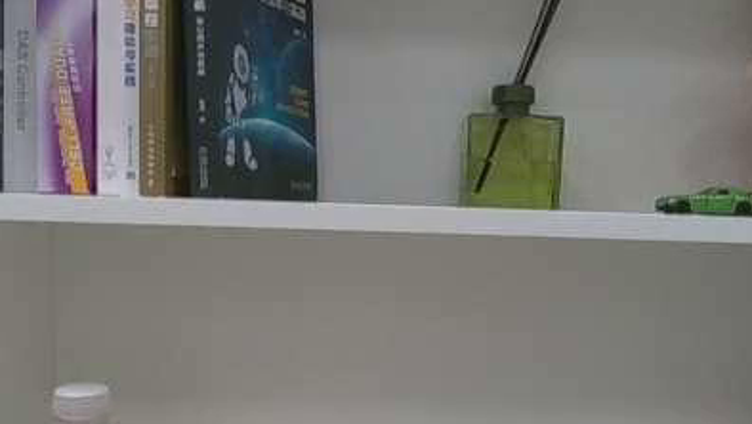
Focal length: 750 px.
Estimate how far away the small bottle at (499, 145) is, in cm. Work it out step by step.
Actual size ~ 9.2 cm
Endpoints: (464, 143), (561, 149)
Apparent size = sqrt((561 - 464)**2 + (149 - 143)**2) = 97 px
Distance from the camera = focal length * actual size / apparent size = 750 * 9.2 / 97 = 71.1 cm
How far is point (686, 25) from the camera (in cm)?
73.5
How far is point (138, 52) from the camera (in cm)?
53.9
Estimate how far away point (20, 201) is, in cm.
49.9
